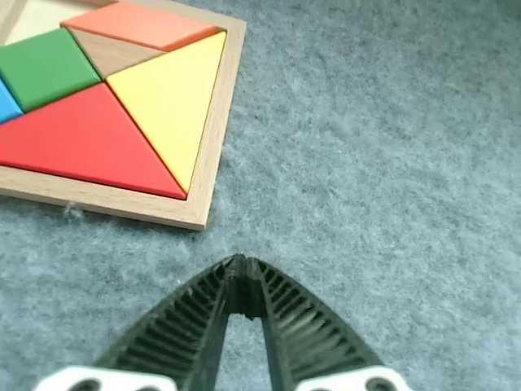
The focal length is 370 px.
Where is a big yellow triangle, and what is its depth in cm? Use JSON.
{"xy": [165, 91], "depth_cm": 17.6}
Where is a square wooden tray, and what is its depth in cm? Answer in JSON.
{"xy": [35, 186], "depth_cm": 14.8}
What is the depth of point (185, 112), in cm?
17.4
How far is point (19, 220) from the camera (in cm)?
15.0
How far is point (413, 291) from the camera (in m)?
0.176
